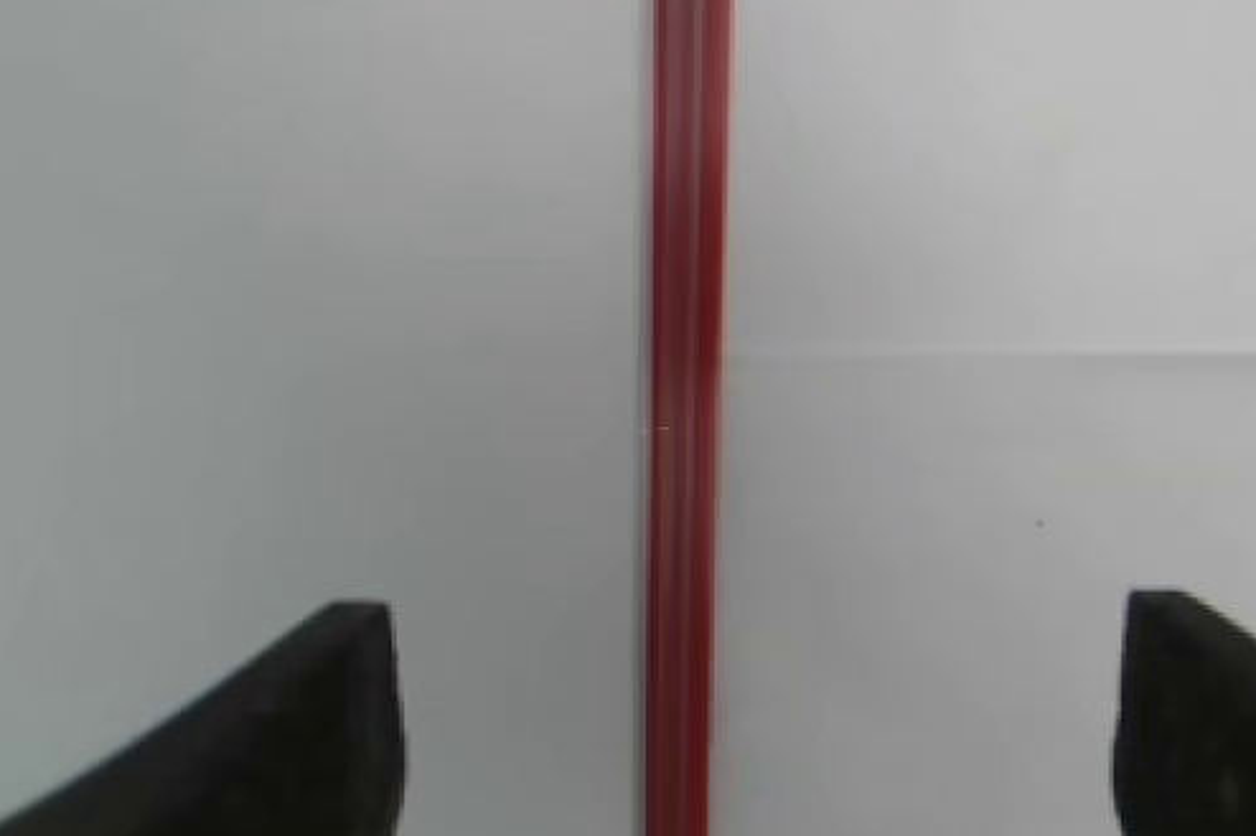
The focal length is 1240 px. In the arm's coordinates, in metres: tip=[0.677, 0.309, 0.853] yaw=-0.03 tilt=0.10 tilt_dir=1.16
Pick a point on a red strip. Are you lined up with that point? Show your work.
Red strip: at (682, 458)
Where the gripper would land: (736, 448)
Offset right in the picture ≈ -0.008 m
Offset up in the picture ≈ -0.002 m
Picture right, in the arm's axes = (cos(yaw), sin(yaw)) = (cos(-0.03), sin(-0.03)) = (1.000, -0.030)
Picture up, in the arm's axes = (-sin(yaw), cos(yaw)) = (0.030, 1.000)
Move = offset right × picture right + offset up × picture up = -0.008 × (1.000, -0.030) + (-0.002) × (0.030, 1.000) = (-0.008, -0.002) m
New position = tip + move = (0.677, 0.309) + (-0.008, -0.002) = (0.669, 0.307) m
Distance to move = √((-0.008)² + (-0.002)²) = 0.008 m
Lined up (within 0.02 m)? 0.008 < 0.02, so yes
